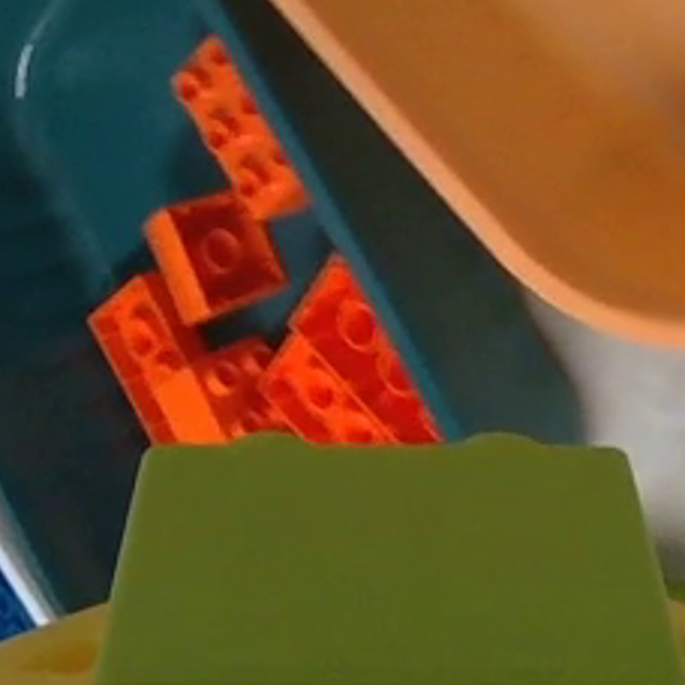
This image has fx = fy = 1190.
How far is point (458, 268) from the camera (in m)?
0.28
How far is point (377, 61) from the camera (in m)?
0.24
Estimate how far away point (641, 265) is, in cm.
22.9
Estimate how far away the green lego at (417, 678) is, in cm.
6.5
